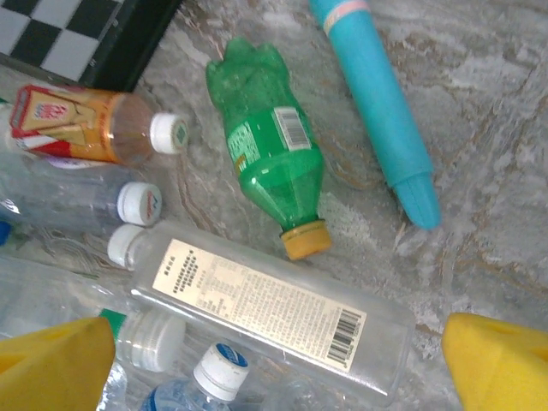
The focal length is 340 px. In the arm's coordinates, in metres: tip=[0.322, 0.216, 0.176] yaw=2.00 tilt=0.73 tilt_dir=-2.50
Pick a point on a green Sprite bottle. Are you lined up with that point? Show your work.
Green Sprite bottle: at (275, 151)
Where the gripper would land, going straight down: (311, 315)
Error right in the image ≈ -0.017 m
Error up in the image ≈ 0.097 m
Image right, in the arm's axes = (cos(yaw), sin(yaw)) = (cos(2.00), sin(2.00)) = (-0.416, 0.909)
Image up, in the arm's axes = (-sin(yaw), cos(yaw)) = (-0.909, -0.416)
Move = error right × image right + error up × image up = -0.017 × (-0.416, 0.909) + 0.097 × (-0.909, -0.416) = (-0.081, -0.056) m
Goal = tip + move = (0.322, 0.216) + (-0.081, -0.056) = (0.241, 0.160) m
Length of the move = √((-0.081)² + (-0.056)²) = 0.098 m
Lined up (within 0.02 m)? 0.098 ≥ 0.02, so no
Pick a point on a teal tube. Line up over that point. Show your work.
Teal tube: at (345, 19)
Where the gripper would land, going straight down: (311, 315)
Error right in the image ≈ 0.034 m
Error up in the image ≈ 0.207 m
Image right, in the arm's axes = (cos(yaw), sin(yaw)) = (cos(2.00), sin(2.00)) = (-0.416, 0.909)
Image up, in the arm's axes = (-sin(yaw), cos(yaw)) = (-0.909, -0.416)
Move = error right × image right + error up × image up = 0.034 × (-0.416, 0.909) + 0.207 × (-0.909, -0.416) = (-0.202, -0.055) m
Goal = tip + move = (0.322, 0.216) + (-0.202, -0.055) = (0.120, 0.161) m
Length of the move = √((-0.202)² + (-0.055)²) = 0.209 m
Lined up before moving (within 0.02 m)? 0.209 ≥ 0.02, so no
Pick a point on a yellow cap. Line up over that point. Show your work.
Yellow cap: at (309, 239)
Where the gripper would land, going straight down: (311, 315)
Error right in the image ≈ 0.001 m
Error up in the image ≈ 0.045 m
Image right, in the arm's axes = (cos(yaw), sin(yaw)) = (cos(2.00), sin(2.00)) = (-0.416, 0.909)
Image up, in the arm's axes = (-sin(yaw), cos(yaw)) = (-0.909, -0.416)
Move = error right × image right + error up × image up = 0.001 × (-0.416, 0.909) + 0.045 × (-0.909, -0.416) = (-0.041, -0.018) m
Goal = tip + move = (0.322, 0.216) + (-0.041, -0.018) = (0.281, 0.198) m
Length of the move = √((-0.041)² + (-0.018)²) = 0.045 m
Lined up before moving (within 0.02 m)? 0.045 ≥ 0.02, so no
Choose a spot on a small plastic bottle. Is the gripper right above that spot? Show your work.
Small plastic bottle: at (79, 123)
Where the gripper would land, going straight down: (311, 315)
Error right in the image ≈ -0.163 m
Error up in the image ≈ 0.135 m
Image right, in the arm's axes = (cos(yaw), sin(yaw)) = (cos(2.00), sin(2.00)) = (-0.416, 0.909)
Image up, in the arm's axes = (-sin(yaw), cos(yaw)) = (-0.909, -0.416)
Move = error right × image right + error up × image up = -0.163 × (-0.416, 0.909) + 0.135 × (-0.909, -0.416) = (-0.055, -0.204) m
Goal = tip + move = (0.322, 0.216) + (-0.055, -0.204) = (0.267, 0.012) m
Length of the move = √((-0.055)² + (-0.204)²) = 0.211 m
Lined up (within 0.02 m)? 0.211 ≥ 0.02, so no
